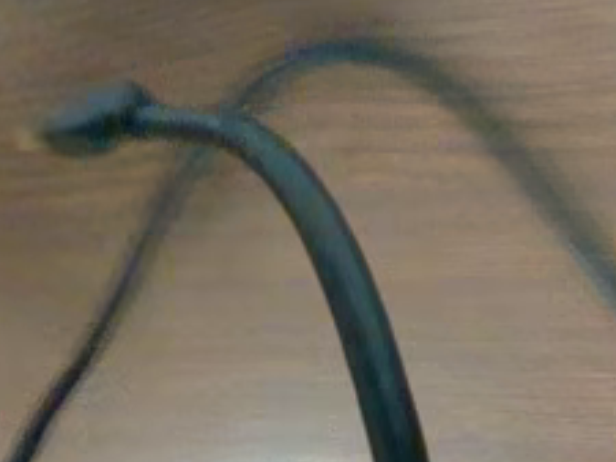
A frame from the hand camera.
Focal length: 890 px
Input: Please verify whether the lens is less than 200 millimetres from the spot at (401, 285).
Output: Nope
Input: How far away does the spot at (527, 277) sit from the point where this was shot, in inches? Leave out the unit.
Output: 9.3
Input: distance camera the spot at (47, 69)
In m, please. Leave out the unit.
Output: 0.338
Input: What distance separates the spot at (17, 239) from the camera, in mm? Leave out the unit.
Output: 352
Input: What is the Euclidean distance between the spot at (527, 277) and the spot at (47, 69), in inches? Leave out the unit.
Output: 7.7
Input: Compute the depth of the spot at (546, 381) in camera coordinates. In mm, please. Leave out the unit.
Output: 234
